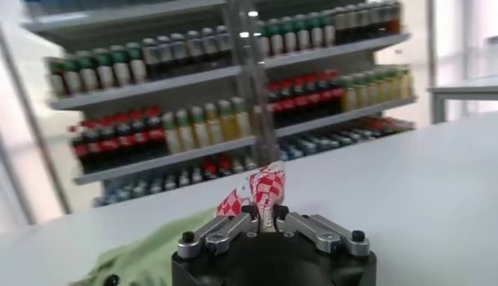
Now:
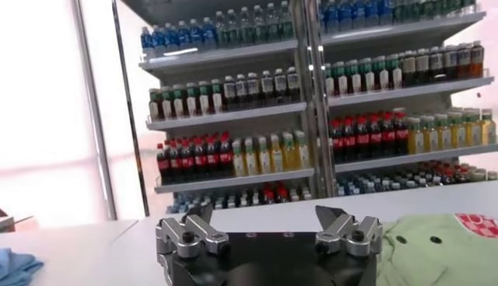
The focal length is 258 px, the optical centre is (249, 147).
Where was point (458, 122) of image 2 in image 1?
[382, 78]
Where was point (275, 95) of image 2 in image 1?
[206, 59]
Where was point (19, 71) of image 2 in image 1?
out of view
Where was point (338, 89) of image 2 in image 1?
[274, 49]
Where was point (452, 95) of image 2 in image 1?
[375, 53]
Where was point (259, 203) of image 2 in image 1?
[202, 179]
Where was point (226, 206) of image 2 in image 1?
[164, 188]
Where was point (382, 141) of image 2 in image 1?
[319, 101]
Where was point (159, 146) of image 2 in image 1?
[72, 129]
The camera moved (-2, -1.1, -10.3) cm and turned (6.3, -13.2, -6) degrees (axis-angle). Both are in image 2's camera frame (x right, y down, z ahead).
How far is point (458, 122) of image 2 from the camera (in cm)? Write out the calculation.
In image 1: (382, 78)
Lens distortion: small
Corrected for the turn = (382, 78) rotated by (-6.3, 13.2, 6) degrees = (471, 118)
Shift in x = 471 - 458 = 13 px
Pixels from centre = 471 - 249 = 222 px
Depth = (focal length * move right - pixels from centre * move ahead) / shift = (258 * (-2) - 222 * (-10.3)) / 13 = (-516 - (-2286.6)) / 13 = 1770.6 / 13 = 136.2 cm
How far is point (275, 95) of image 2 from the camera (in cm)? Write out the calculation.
In image 1: (206, 59)
Lens distortion: small
Corrected for the turn = (206, 59) rotated by (-6.3, 13.2, 6) degrees = (274, 89)
Shift in y = 89 - 95 = -6 px, too small to triangulate
Depth by eye ≈ 142.0 cm
